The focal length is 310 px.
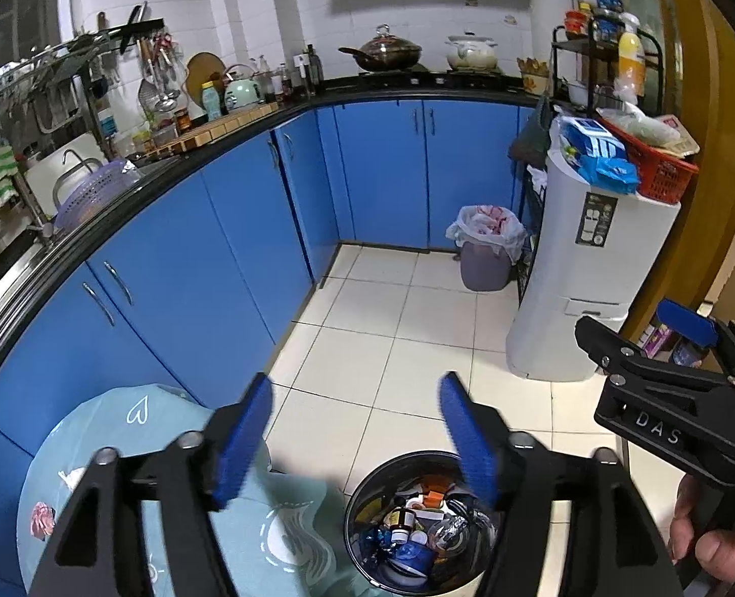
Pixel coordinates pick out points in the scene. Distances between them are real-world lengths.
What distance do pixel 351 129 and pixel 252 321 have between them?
34.17 inches

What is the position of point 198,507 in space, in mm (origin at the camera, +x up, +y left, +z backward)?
(-47, 37, -50)

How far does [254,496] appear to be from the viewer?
0.25m

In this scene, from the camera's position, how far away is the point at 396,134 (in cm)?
114.3

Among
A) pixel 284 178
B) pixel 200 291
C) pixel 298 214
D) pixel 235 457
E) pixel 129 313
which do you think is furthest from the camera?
pixel 298 214

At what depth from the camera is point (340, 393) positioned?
1011mm

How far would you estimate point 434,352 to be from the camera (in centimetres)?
109.8

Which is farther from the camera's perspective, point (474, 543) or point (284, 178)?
point (284, 178)

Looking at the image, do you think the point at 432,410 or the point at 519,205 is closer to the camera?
the point at 432,410

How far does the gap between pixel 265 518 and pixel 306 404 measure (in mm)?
776

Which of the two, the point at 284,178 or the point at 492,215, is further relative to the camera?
the point at 492,215

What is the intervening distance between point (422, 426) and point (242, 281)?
710mm

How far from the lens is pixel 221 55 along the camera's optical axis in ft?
3.64

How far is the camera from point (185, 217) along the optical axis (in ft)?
2.11

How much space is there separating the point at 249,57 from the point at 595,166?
5.416 ft

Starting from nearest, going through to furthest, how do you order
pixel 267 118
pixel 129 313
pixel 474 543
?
pixel 474 543
pixel 129 313
pixel 267 118

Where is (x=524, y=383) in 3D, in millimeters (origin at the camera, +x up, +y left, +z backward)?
(-287, -543, -948)

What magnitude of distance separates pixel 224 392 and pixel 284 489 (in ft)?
2.11

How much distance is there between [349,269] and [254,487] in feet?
4.19

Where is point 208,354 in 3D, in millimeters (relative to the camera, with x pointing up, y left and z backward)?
(-154, 440, -774)

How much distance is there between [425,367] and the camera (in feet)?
3.46

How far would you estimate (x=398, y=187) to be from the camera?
131.8cm

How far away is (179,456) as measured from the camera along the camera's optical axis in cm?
6.4
